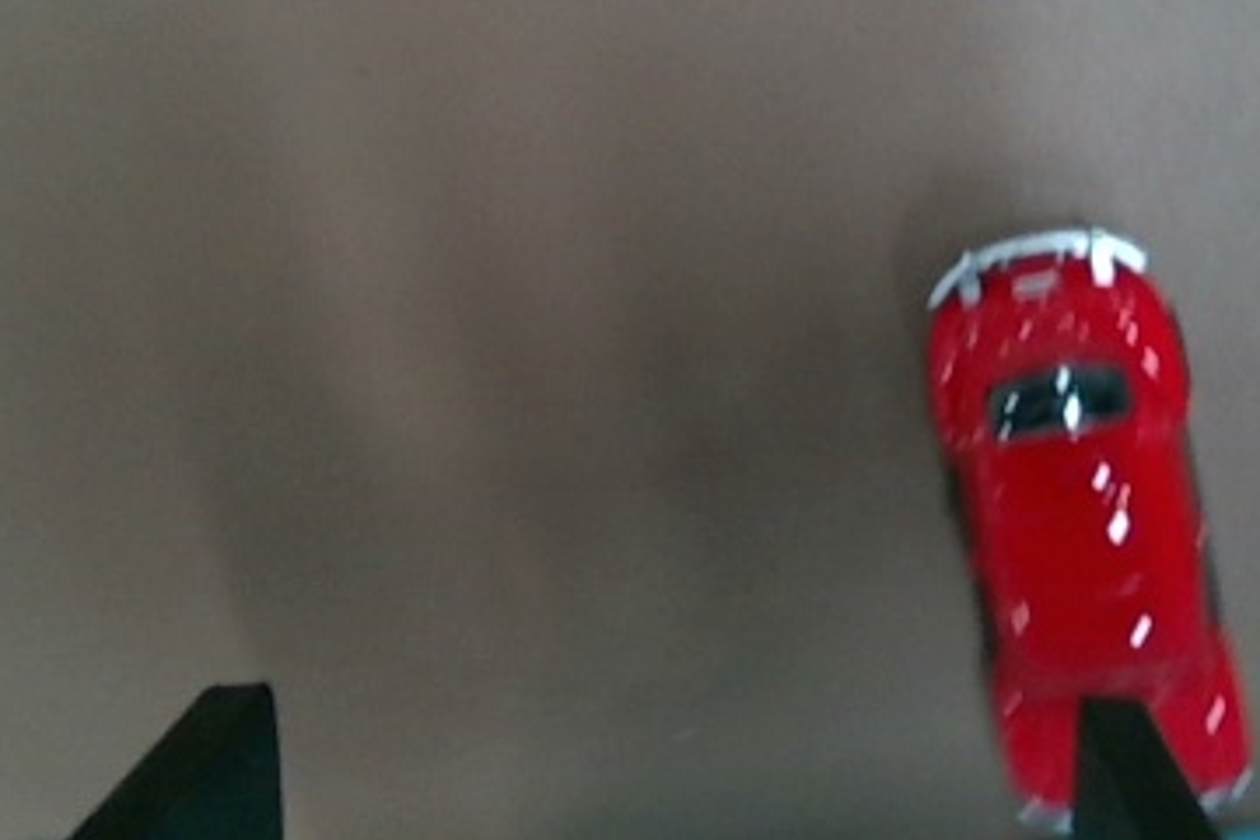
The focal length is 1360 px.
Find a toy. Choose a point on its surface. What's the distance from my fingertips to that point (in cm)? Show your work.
Where the fingertips would meet: at (689, 729), depth ≈ 16.4 cm
Toy: at (1055, 344), depth ≈ 23.5 cm
Forward = object depth − fingertip depth = 23.5 − 16.4 = 7.1 cm
Right of the fingertips ≈ 5.9 cm
Down from the fingertips ≈ -4.1 cm
Total distance = √(forward² + right² + down²) = √(7.1² + 5.9² + (-4.1)²) = 10.1 cm
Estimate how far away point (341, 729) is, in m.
0.294
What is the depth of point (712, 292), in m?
0.267
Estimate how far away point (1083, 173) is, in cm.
25.3
